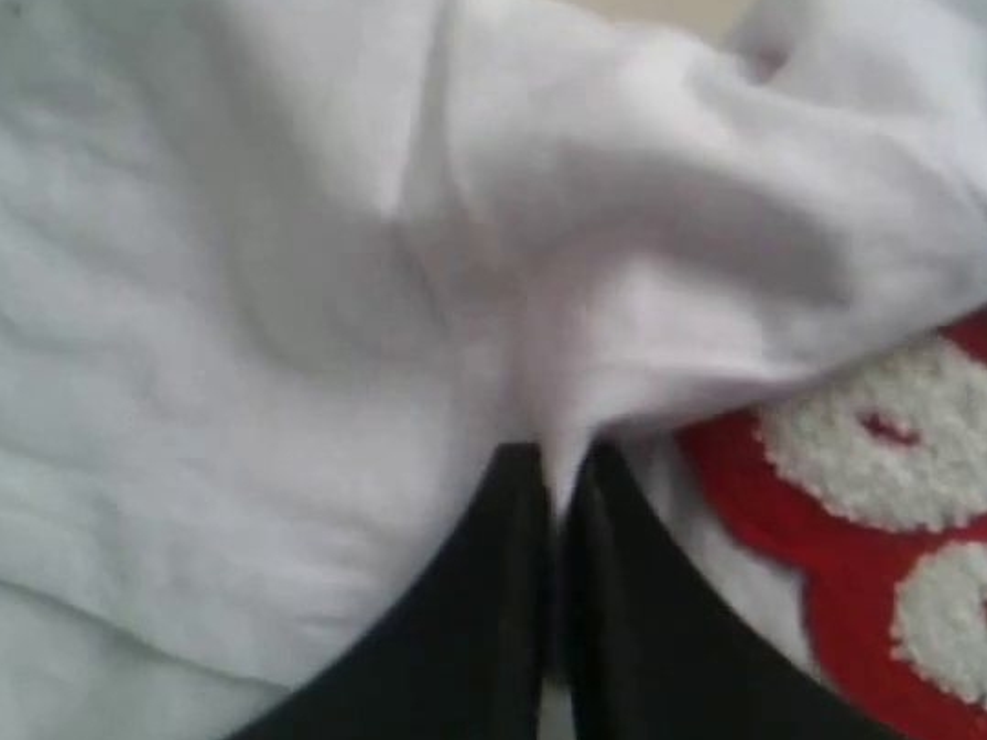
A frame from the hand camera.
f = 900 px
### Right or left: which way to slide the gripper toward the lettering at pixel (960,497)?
right

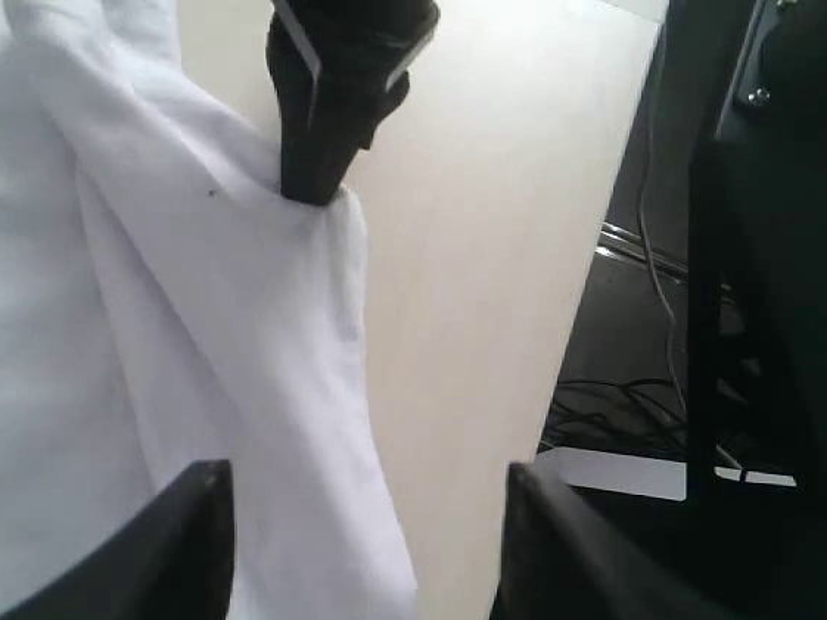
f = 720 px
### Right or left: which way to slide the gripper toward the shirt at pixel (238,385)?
left

